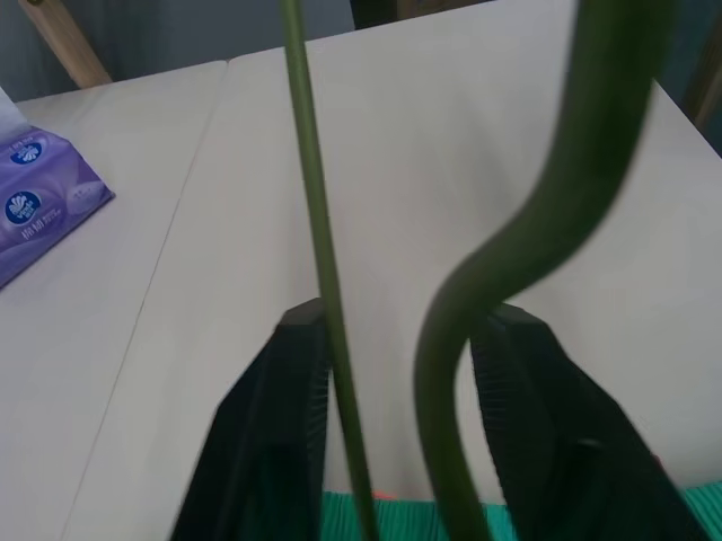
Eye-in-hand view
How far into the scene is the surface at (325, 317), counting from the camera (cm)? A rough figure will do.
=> 8 centimetres.
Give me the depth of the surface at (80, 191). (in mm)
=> 341 millimetres.
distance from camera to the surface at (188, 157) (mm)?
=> 378 millimetres.
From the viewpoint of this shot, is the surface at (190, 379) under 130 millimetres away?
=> No.
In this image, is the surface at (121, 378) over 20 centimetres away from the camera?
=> Yes.
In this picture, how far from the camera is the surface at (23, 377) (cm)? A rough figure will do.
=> 26 centimetres.
